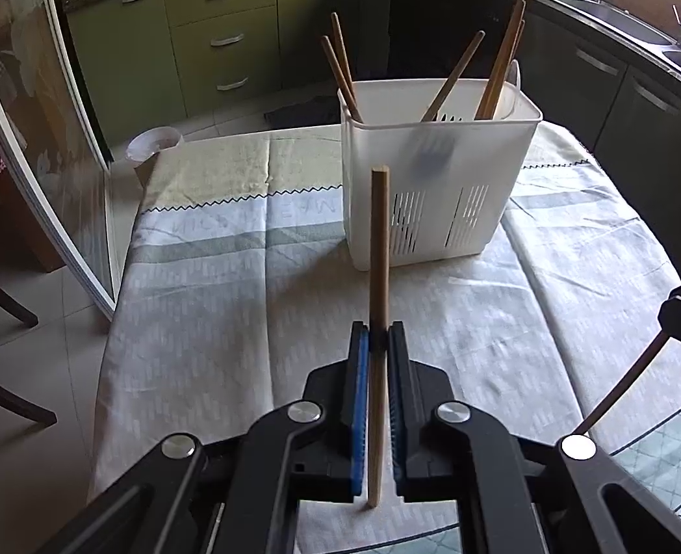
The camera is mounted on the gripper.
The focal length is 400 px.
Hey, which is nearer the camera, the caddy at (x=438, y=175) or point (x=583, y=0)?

the caddy at (x=438, y=175)

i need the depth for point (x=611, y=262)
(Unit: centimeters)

36.0 centimeters

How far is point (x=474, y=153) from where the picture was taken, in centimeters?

25.8 centimeters

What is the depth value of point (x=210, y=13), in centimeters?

127.7 centimeters

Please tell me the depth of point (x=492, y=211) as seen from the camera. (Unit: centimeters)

31.5 centimeters

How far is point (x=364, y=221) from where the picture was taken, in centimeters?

30.1 centimeters

